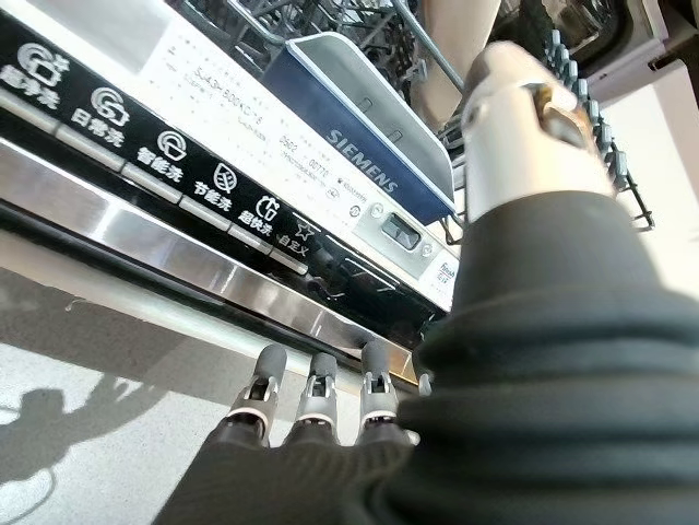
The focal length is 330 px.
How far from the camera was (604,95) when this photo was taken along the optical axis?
1.392 feet

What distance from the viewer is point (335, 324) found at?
0.142 metres

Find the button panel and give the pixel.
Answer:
[165,153]
